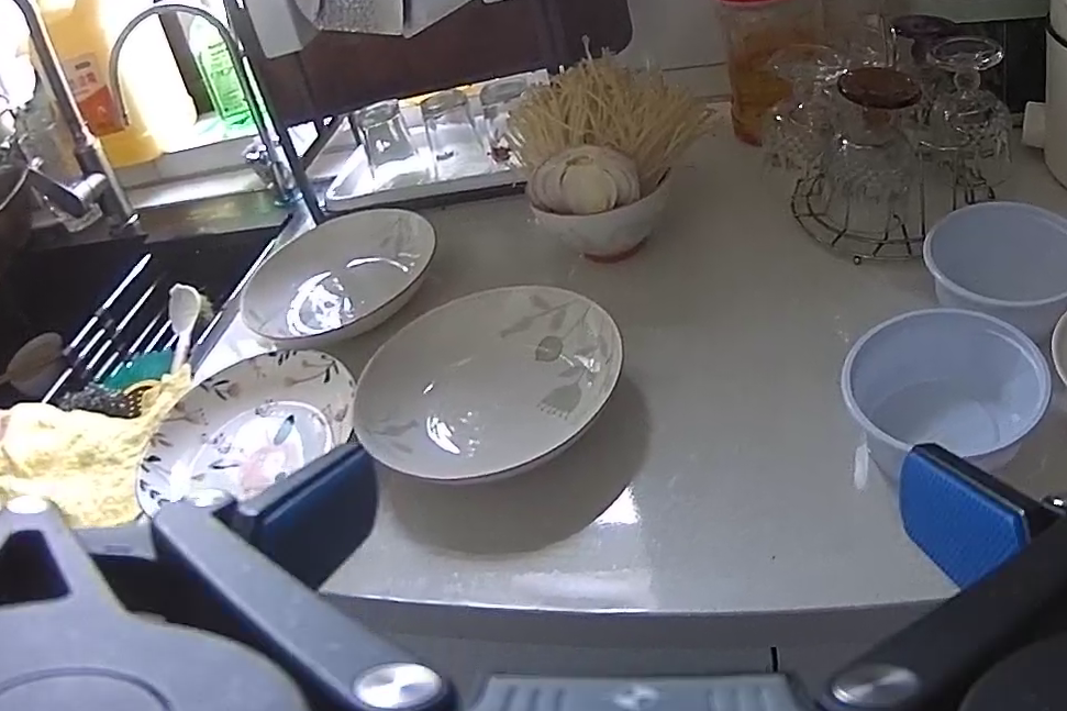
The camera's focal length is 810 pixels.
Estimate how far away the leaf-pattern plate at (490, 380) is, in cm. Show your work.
Physical size ≈ 18.6 cm
Edges: (353, 425), (622, 348)
Size in pixels = √((622 − 353)² + (425 − 348)²) = 280 px
Depth = focal length × physical size ÷ size in pixels = 810 × 18.6 ÷ 280 = 53.8 cm
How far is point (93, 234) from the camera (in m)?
0.937
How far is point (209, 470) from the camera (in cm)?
51.7
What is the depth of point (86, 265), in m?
0.948
